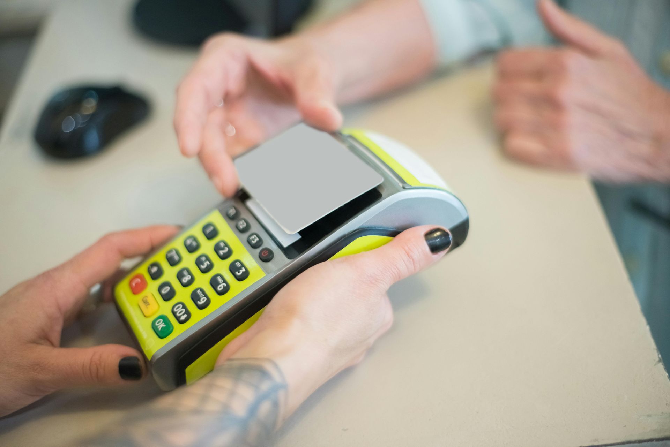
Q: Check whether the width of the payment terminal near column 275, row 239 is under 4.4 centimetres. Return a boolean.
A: False
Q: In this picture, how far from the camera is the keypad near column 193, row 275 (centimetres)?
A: 35.2
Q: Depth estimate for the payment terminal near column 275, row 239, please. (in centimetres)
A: 34.6
